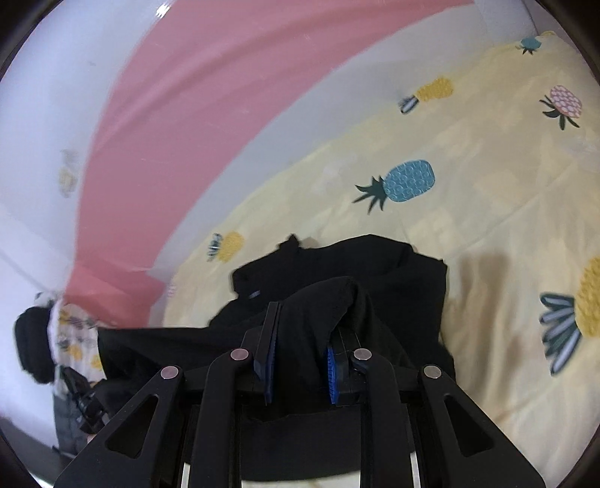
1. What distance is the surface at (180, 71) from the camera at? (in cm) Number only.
41.9
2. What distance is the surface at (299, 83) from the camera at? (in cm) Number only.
46.8
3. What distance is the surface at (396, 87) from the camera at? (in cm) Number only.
43.9
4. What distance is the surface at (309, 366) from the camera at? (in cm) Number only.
8.7
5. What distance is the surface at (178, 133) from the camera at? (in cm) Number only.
55.3
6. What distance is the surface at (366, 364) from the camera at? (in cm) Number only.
6.9
